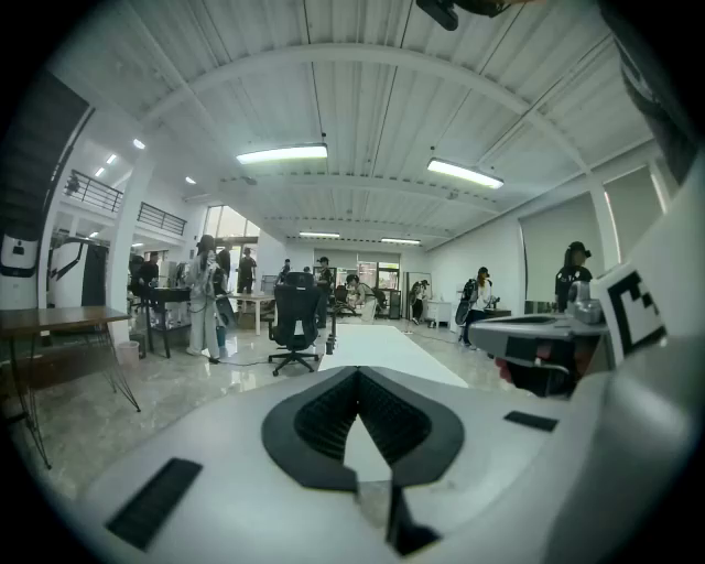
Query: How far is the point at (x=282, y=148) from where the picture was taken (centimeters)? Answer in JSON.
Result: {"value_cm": 152.6}
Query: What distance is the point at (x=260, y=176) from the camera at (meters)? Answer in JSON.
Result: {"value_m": 2.418}
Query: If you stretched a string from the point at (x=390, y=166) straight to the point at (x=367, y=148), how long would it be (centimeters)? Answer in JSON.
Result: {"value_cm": 50.6}
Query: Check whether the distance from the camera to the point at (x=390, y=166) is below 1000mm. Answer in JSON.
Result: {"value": false}
